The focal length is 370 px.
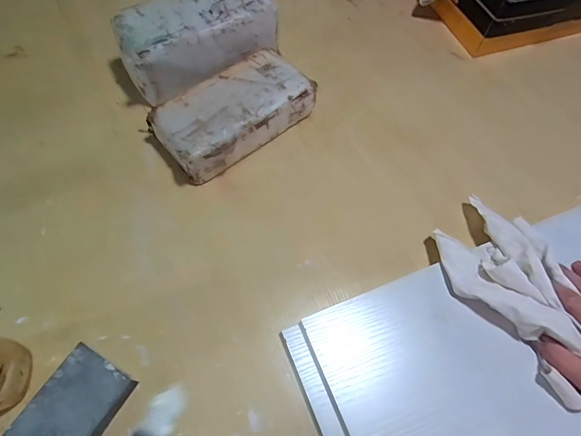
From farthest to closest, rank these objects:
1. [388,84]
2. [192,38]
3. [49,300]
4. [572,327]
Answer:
[388,84] > [192,38] > [49,300] > [572,327]

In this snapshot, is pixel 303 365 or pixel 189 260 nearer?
pixel 303 365

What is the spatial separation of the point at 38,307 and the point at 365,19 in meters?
0.670

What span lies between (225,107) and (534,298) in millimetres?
405

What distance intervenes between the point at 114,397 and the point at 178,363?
6.6 centimetres

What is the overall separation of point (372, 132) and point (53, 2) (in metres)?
0.626

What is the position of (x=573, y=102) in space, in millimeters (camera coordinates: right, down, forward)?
(441, -181, 605)

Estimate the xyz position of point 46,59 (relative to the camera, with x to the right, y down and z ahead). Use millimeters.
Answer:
(-394, -255, 583)

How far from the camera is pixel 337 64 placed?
0.599m

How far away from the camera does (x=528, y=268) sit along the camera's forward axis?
0.406m

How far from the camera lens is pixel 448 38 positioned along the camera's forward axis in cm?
64.9

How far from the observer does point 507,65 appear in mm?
627

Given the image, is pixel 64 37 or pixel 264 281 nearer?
pixel 264 281

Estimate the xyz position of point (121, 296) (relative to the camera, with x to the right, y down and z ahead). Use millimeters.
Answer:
(-192, 89, 414)

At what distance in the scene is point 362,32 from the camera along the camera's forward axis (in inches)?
25.59

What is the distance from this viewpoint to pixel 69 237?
440 mm

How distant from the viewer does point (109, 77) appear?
57.3 centimetres

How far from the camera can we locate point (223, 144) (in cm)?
45.4

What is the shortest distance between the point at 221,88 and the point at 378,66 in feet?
0.887

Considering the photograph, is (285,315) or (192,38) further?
(192,38)

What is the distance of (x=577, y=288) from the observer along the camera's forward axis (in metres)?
0.388

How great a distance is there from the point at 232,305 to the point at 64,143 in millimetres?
340

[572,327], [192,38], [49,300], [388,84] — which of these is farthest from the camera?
[388,84]
